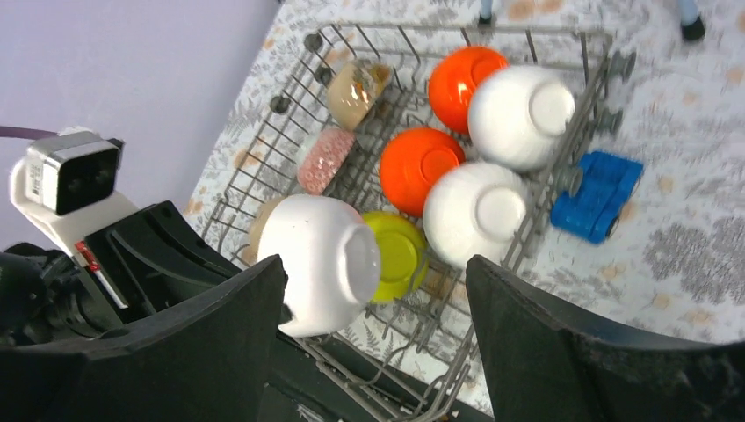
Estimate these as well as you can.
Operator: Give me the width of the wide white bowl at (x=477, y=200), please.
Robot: approximately 9.3 centimetres
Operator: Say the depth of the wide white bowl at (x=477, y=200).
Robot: approximately 35.8 centimetres
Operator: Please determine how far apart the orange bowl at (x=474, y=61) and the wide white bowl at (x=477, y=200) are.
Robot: approximately 17.6 centimetres
